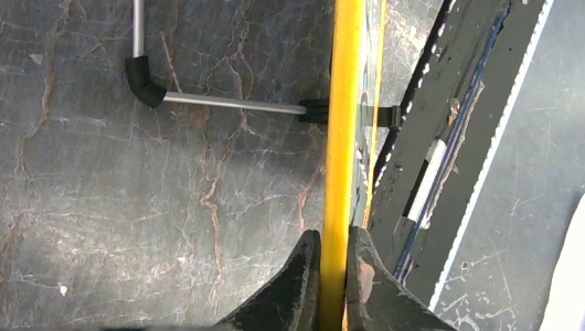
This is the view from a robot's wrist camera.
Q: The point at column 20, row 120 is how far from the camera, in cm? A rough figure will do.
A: Roughly 22 cm.
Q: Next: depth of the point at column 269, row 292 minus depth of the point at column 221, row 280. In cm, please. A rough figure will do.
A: Close to -19 cm.
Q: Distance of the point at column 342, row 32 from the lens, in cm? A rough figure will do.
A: Roughly 10 cm.
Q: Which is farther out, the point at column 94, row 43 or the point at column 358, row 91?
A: Probably the point at column 94, row 43.
